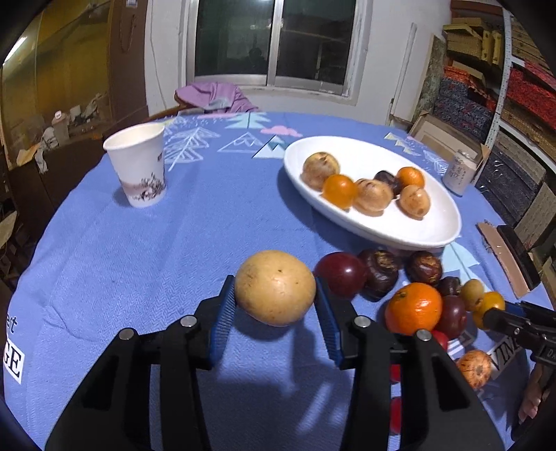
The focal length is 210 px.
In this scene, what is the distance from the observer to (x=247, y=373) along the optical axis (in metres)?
0.11

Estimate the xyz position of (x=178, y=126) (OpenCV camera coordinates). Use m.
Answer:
(-0.224, -0.239, 0.421)

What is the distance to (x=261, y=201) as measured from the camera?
0.788 ft

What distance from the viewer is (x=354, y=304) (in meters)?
0.16

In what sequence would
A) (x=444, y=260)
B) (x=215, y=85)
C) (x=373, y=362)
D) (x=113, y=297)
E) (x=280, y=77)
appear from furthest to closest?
(x=280, y=77) > (x=215, y=85) > (x=444, y=260) > (x=113, y=297) > (x=373, y=362)

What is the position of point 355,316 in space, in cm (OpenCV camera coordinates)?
(3.5, 3.8, 8.2)

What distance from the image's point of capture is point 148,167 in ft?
0.62

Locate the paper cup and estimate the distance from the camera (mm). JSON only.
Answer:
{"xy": [139, 170], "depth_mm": 184}

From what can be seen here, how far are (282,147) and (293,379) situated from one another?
347mm

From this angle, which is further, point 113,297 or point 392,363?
point 113,297

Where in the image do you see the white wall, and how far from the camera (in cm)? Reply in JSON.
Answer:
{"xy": [379, 69], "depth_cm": 102.3}

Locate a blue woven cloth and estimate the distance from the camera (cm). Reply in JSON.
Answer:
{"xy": [104, 250], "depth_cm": 16.0}

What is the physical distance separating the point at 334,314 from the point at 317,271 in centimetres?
6.8

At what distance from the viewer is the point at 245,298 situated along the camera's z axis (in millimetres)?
104

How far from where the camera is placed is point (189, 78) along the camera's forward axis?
1.07 meters

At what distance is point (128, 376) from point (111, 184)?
0.975 ft

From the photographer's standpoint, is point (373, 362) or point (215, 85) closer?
point (373, 362)

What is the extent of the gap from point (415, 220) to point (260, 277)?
9.02 inches

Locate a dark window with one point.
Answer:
[275, 42]

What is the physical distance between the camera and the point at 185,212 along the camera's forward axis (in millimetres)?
216

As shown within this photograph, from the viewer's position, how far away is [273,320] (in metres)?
0.10
